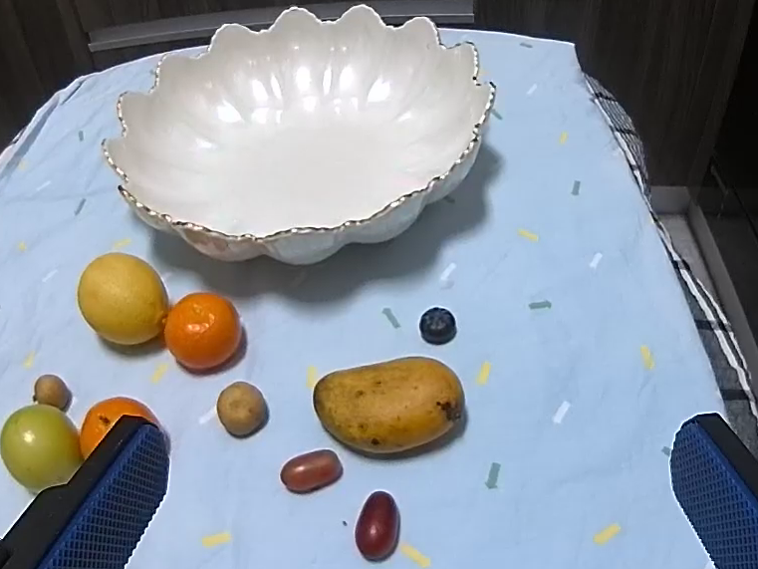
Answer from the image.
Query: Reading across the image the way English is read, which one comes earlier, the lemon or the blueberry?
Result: the lemon
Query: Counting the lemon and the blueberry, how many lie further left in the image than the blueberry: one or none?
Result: one
